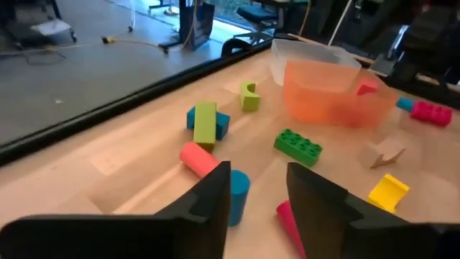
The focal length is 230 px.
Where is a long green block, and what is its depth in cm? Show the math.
Location: (296, 146)
Endpoints: (277, 136), (317, 158)
Span in the image = √((317 − 277)² + (158 − 136)²) = 46 px
Physical span ≈ 6.4 cm
Distance = focal length × physical span / span in the image = 230 × 6.4 / 46 = 32.0 cm
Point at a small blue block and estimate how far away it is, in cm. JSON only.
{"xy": [223, 118], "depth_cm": 35.5}
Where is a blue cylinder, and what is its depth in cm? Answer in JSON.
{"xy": [240, 182], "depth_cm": 22.4}
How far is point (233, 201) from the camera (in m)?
0.222
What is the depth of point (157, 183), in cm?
28.6
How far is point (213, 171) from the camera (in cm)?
9.1
